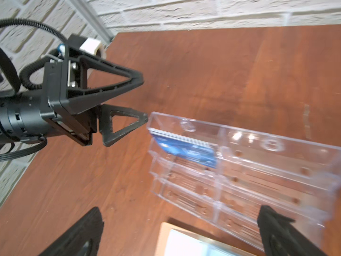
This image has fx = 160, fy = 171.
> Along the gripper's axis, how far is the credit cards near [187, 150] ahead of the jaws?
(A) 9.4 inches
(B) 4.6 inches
(B)
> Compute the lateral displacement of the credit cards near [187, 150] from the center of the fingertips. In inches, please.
0.3 inches right
